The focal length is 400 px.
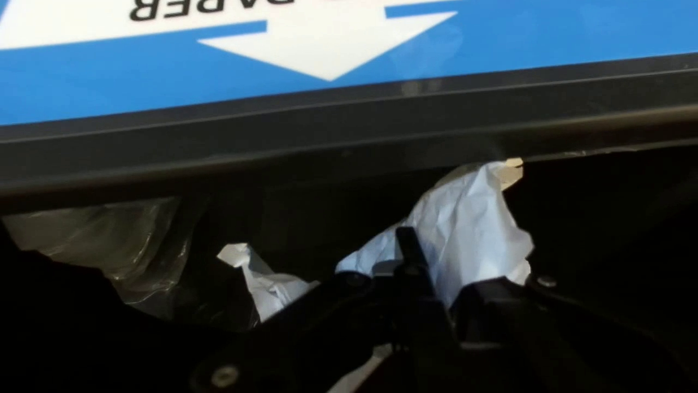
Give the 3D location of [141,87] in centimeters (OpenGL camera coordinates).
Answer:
(-7.4, 3.9, -14.2)

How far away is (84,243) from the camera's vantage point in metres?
0.221

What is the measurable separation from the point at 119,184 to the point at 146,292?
0.197 meters

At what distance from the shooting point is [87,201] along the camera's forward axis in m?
0.141

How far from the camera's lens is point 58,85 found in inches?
5.69

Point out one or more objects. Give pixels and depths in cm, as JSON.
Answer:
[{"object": "crumpled white paper wad", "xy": [472, 234], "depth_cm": 13.2}, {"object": "blue sign", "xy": [126, 82], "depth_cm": 14.4}]

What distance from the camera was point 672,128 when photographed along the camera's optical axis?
5.28 inches

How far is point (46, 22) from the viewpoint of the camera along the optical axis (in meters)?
0.160

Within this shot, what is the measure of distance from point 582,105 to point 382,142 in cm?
6.6

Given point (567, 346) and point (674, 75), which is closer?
point (567, 346)

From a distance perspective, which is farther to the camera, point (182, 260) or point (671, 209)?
point (182, 260)

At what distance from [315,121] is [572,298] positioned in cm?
9.3

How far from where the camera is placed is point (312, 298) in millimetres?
111

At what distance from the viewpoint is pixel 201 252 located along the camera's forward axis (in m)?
0.344

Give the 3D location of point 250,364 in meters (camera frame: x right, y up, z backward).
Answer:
(-0.022, -0.036, -0.086)

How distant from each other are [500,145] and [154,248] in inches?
9.37

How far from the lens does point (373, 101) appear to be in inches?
5.28
